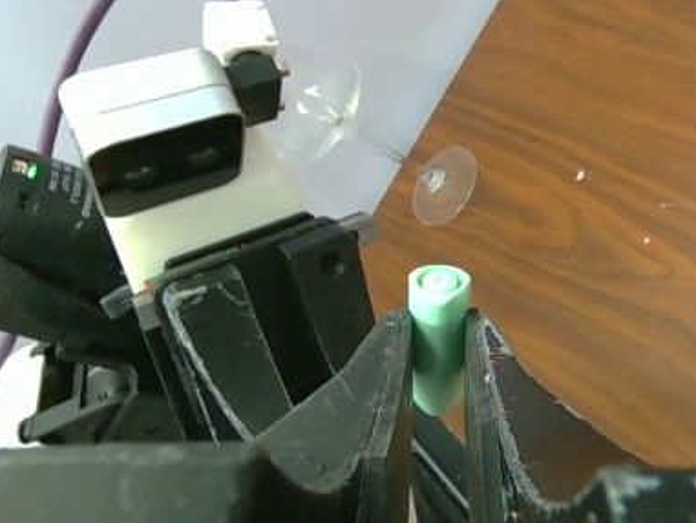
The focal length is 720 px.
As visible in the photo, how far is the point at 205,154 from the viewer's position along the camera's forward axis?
0.678ft

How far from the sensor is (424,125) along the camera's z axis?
2.468 feet

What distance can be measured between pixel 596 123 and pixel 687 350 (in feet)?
0.667

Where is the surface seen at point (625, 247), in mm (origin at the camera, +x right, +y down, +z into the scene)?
(190, -9, 473)

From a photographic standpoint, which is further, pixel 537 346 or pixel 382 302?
pixel 382 302

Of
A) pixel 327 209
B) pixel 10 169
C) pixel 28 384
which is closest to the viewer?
pixel 10 169

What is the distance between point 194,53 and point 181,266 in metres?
0.063

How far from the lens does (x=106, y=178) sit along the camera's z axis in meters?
0.197

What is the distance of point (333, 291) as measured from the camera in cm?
22.1

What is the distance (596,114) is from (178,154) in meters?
0.422

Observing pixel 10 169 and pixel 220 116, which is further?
pixel 10 169

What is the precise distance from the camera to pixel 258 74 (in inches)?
8.22

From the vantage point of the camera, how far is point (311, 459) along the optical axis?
0.078 meters

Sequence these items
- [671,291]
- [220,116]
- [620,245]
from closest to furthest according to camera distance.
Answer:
1. [220,116]
2. [671,291]
3. [620,245]

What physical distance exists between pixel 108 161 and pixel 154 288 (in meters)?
0.040

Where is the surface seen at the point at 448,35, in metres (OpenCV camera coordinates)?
(0.102, -0.230, 0.721)

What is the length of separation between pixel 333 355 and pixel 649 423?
27.8cm

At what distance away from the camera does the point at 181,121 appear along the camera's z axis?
0.190 metres

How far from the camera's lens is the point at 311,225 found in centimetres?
22.9

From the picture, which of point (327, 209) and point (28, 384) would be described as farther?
point (327, 209)

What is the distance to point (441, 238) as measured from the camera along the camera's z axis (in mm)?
635

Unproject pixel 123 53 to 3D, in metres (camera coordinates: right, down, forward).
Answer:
(-0.185, -0.173, 0.619)

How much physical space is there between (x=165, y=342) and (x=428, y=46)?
56.5cm
